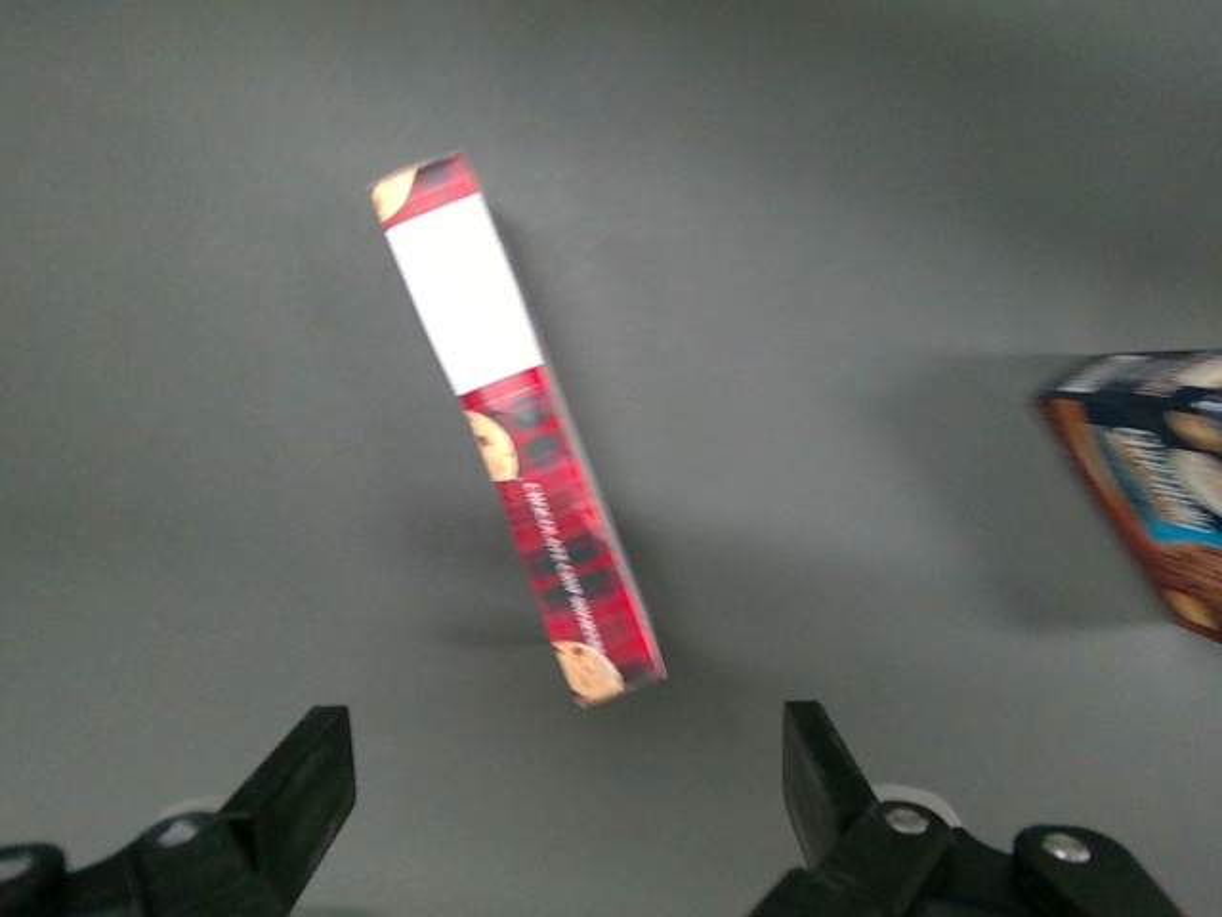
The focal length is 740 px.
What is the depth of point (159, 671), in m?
0.412
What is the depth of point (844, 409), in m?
0.402
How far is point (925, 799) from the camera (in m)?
0.422
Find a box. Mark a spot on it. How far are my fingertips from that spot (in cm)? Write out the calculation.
Where the fingertips would meet: at (561, 705), depth ≈ 16.3 cm
Box: at (443, 239), depth ≈ 29.6 cm
Forward = object depth − fingertip depth = 29.6 − 16.3 = 13.3 cm
Right of the fingertips ≈ -5.7 cm
Down from the fingertips ≈ -14.4 cm
Total distance = √(forward² + right² + down²) = √(13.3² + (-5.7)² + (-14.4)²) = 20.4 cm
